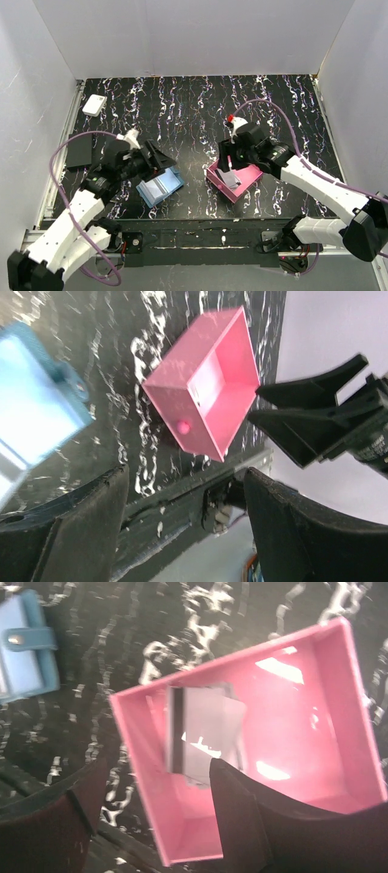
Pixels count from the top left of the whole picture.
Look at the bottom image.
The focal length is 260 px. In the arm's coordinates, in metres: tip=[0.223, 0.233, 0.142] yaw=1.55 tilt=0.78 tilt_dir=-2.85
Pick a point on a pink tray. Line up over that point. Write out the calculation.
Pink tray: at (340, 673)
Where the gripper would land: (184, 732)
Error right in the picture ≈ 0.119 m
Error up in the picture ≈ 0.052 m
Picture right, in the arm's axes = (cos(yaw), sin(yaw)) = (cos(1.55), sin(1.55)) = (0.021, 1.000)
Picture up, in the arm's axes = (-sin(yaw), cos(yaw)) = (-1.000, 0.021)
Move = error right × picture right + error up × picture up = 0.119 × (0.021, 1.000) + 0.052 × (-1.000, 0.021) = (-0.050, 0.120) m
Target = tip + move = (0.223, 0.233) + (-0.050, 0.120) = (0.173, 0.353) m
Distance to move = √((-0.050)² + 0.120²) = 0.130 m
Already lined up (within 0.02 m)? 0.130 ≥ 0.02, so no
